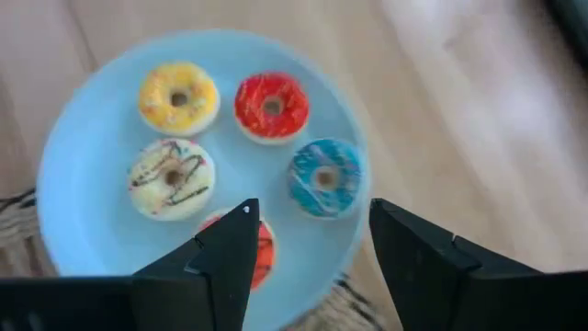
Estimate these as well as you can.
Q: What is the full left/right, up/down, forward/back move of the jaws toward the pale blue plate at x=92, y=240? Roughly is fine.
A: Move the gripper 12 cm left, 4 cm down and 4 cm forward.
